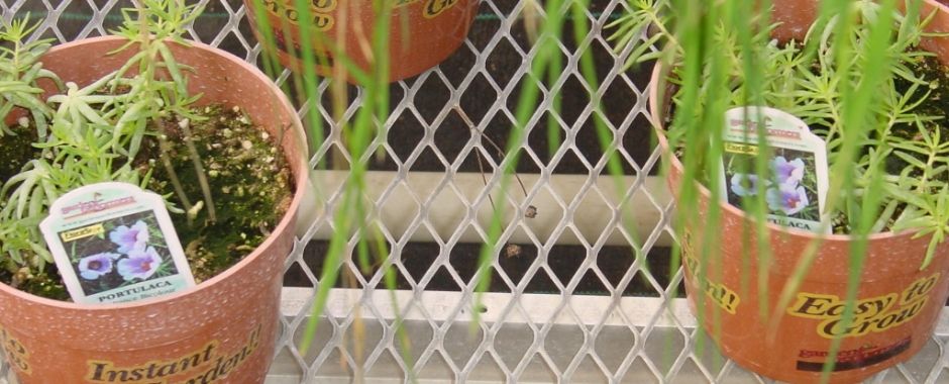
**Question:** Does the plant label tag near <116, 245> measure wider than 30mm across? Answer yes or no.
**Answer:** yes

